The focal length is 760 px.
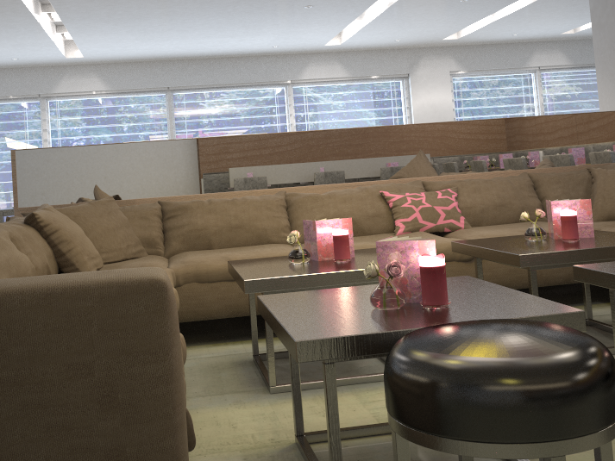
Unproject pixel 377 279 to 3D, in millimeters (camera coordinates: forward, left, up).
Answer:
(2734, -244, -169)

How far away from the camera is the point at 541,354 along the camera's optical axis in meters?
1.34

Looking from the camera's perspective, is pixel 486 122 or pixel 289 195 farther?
pixel 486 122

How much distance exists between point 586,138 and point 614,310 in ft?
8.55

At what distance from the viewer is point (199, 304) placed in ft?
11.5

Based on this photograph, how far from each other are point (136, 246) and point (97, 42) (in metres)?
5.75

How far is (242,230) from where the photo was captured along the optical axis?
4021 mm

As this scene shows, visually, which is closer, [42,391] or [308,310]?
[42,391]

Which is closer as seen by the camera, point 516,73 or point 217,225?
point 217,225

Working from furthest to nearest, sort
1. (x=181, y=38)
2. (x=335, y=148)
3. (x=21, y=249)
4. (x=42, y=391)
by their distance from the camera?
(x=181, y=38) > (x=335, y=148) > (x=21, y=249) > (x=42, y=391)

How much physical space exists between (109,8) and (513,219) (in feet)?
15.3

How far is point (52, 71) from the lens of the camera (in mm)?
10233

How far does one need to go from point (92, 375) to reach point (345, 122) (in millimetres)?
10278

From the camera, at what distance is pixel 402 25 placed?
30.5 feet

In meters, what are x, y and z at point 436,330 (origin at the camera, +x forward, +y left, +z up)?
(1.53, -0.25, -0.19)

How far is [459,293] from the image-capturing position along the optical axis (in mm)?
2100

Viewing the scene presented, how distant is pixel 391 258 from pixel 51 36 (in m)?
7.44

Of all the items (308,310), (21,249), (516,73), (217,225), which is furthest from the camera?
(516,73)

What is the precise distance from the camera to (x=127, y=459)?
117 cm

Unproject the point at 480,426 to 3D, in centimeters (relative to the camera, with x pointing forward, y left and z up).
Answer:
(130, -28, -32)

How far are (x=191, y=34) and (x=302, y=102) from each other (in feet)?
8.90

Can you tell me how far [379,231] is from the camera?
4.15 metres

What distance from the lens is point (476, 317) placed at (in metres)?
1.77
